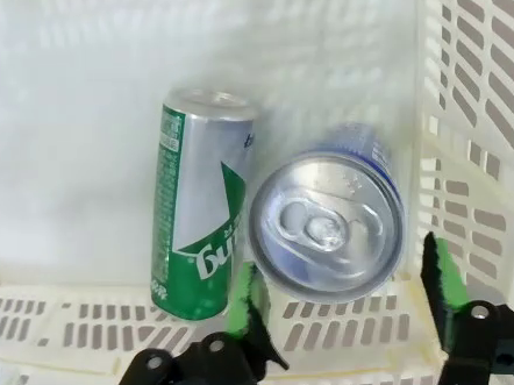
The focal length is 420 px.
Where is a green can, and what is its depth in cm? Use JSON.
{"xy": [195, 212], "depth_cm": 21.7}
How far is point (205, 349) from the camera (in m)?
0.102
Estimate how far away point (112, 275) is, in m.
0.281
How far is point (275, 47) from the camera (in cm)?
24.0
